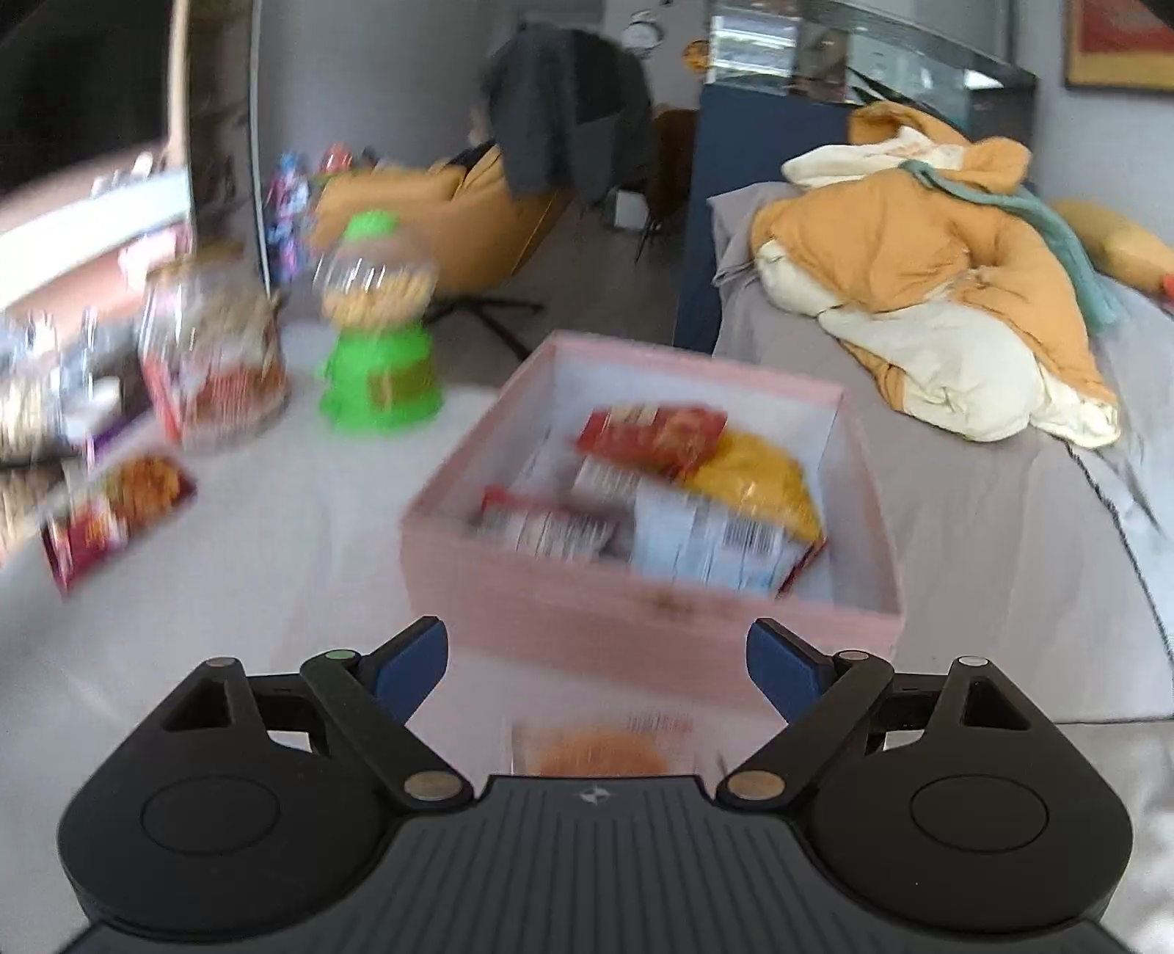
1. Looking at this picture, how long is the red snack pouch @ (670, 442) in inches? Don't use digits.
Three inches
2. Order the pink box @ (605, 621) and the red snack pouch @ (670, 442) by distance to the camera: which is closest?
The pink box
